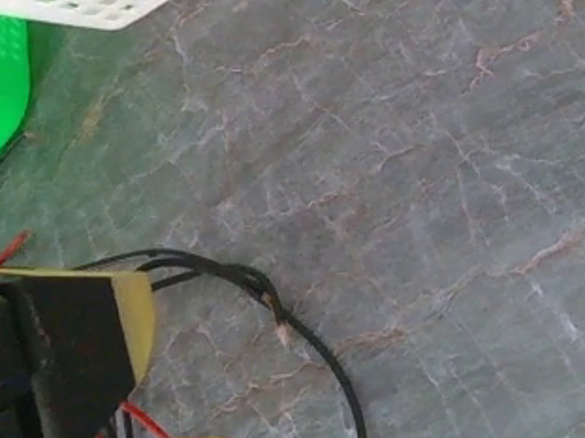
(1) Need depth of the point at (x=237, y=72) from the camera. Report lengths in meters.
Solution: 0.314
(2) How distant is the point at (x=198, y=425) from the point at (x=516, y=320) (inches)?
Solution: 5.0
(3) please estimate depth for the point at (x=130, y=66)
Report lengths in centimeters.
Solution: 35.1
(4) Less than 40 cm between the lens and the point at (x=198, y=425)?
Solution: Yes.
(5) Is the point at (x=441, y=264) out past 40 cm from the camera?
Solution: No.
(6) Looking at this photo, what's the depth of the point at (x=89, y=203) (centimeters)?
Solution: 34.6
